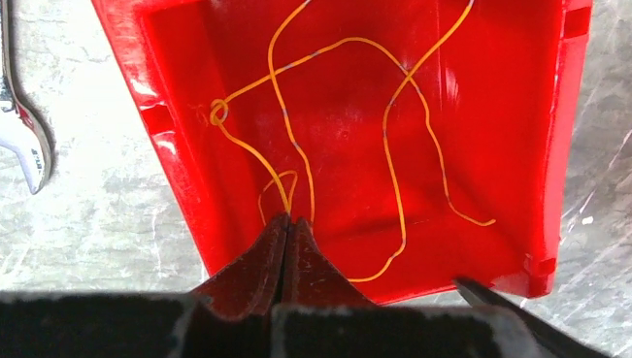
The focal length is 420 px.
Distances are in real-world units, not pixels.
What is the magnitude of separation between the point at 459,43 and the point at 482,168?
53 mm

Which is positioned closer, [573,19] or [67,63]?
[573,19]

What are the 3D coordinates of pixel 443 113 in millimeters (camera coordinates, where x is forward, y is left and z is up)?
(198, -60, 31)

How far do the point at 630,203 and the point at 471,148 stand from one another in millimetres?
146

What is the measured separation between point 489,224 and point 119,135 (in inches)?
6.67

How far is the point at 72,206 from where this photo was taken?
0.201 m

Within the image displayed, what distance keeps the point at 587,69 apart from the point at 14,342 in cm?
24.3

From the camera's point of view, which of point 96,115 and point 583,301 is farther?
point 583,301

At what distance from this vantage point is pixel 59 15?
15.8cm

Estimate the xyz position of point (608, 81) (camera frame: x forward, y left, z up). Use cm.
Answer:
(21.0, -14.7, 4.9)

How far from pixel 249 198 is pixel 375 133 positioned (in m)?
0.067

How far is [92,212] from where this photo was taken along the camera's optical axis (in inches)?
8.03

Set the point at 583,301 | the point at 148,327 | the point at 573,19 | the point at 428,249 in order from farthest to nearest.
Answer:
the point at 583,301 → the point at 428,249 → the point at 573,19 → the point at 148,327

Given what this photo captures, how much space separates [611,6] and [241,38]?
16.8 centimetres

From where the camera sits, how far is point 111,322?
33mm

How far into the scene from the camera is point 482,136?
0.170 m

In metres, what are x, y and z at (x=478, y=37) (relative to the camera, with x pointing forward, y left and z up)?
(0.155, -0.060, 0.053)

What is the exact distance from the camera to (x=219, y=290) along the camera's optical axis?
81mm

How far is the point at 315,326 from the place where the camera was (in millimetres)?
33

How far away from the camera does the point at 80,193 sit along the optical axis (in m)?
0.198

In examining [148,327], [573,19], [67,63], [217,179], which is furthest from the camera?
[67,63]

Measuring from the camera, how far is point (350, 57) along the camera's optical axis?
7.12 inches

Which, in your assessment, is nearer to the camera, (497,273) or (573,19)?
(573,19)
